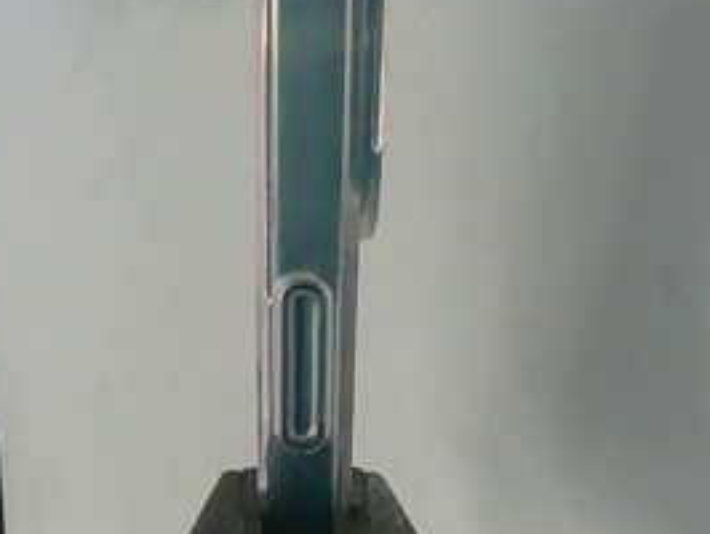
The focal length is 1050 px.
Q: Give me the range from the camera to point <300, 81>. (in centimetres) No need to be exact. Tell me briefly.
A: Point <300, 81> appears at a camera distance of 10 cm.
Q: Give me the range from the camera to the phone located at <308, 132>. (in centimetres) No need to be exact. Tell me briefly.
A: The phone located at <308, 132> appears at a camera distance of 11 cm.
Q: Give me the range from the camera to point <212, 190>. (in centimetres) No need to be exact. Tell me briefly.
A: Point <212, 190> appears at a camera distance of 38 cm.
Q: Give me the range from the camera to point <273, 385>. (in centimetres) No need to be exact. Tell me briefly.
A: Point <273, 385> appears at a camera distance of 11 cm.
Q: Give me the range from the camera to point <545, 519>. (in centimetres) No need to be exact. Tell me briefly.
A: Point <545, 519> appears at a camera distance of 26 cm.
